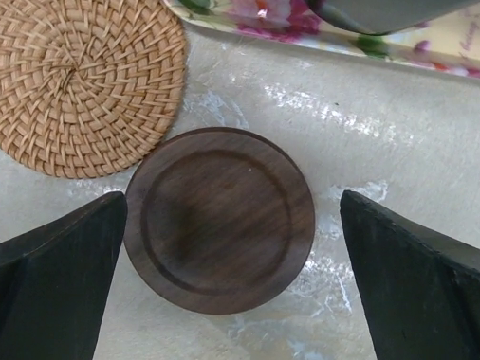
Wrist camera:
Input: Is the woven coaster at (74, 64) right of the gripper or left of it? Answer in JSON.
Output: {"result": "left"}
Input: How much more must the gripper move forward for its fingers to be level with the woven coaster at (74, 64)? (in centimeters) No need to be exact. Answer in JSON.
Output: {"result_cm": 5}
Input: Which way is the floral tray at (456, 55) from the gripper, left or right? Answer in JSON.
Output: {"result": "right"}
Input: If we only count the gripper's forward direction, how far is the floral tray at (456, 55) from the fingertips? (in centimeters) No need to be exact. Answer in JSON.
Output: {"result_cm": 6}
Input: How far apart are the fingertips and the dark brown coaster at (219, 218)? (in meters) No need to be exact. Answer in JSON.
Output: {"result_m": 0.03}
